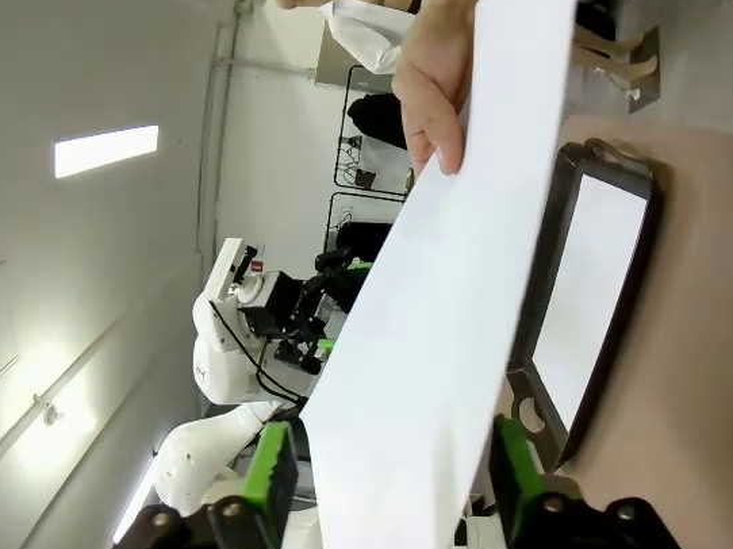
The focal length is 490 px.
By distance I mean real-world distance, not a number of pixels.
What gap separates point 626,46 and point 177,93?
298.5 cm

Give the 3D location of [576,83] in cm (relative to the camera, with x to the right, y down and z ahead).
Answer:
(137.5, -128.1, 285.5)

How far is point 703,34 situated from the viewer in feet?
4.629

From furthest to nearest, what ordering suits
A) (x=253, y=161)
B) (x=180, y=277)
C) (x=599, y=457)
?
(x=253, y=161), (x=180, y=277), (x=599, y=457)

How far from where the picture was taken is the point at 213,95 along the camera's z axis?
395.0cm

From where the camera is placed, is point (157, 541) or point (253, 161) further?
point (253, 161)

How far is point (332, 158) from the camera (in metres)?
4.295

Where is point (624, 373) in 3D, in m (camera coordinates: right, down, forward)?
(0.273, 0.104, 0.462)

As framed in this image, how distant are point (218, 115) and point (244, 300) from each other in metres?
3.999

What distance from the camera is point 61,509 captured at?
215.1 centimetres

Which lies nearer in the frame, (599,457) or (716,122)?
(599,457)

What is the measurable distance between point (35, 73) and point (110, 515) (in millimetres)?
2765

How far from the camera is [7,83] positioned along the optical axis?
1517mm

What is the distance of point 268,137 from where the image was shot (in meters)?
4.281

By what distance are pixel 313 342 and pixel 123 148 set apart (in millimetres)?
2731

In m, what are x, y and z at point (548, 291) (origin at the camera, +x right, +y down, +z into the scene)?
(0.274, 0.024, 0.703)

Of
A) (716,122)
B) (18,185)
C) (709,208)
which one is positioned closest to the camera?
(709,208)

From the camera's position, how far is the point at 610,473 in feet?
1.450

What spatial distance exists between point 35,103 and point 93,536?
8.394ft

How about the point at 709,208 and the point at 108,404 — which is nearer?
the point at 709,208

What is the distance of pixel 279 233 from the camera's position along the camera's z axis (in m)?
4.498

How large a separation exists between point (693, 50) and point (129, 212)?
3.209m

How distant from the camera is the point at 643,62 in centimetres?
188.2
